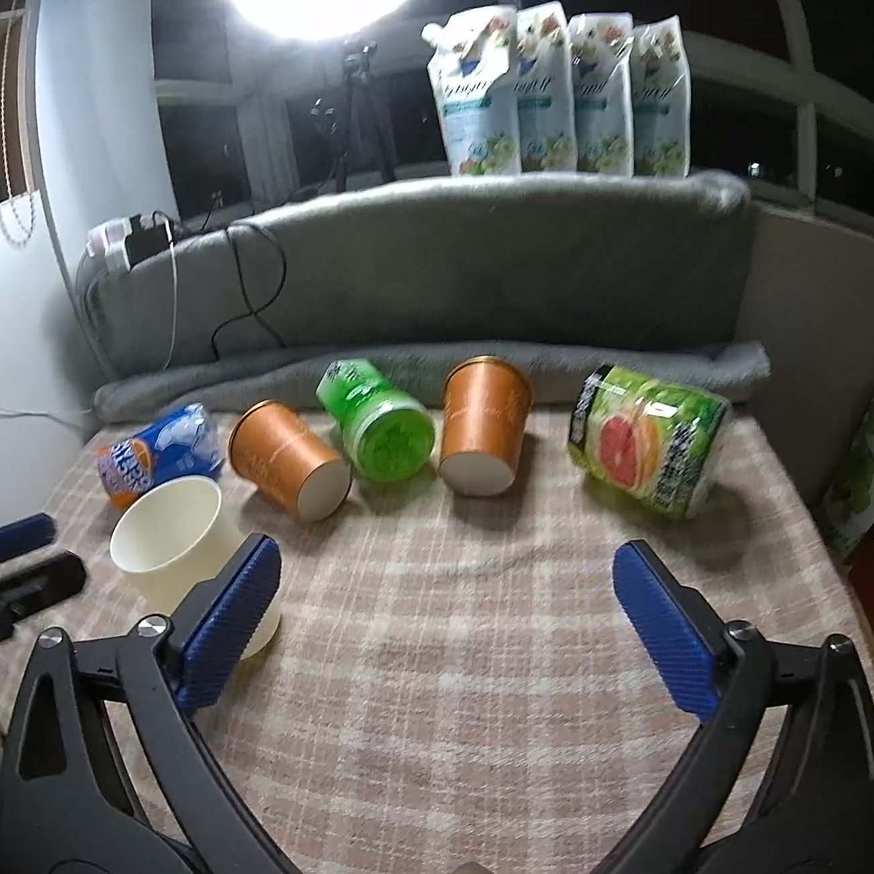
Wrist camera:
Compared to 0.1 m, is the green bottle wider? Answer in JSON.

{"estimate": false}

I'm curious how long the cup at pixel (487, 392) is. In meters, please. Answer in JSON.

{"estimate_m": 0.103}

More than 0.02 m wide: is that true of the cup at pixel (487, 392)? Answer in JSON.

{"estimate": true}

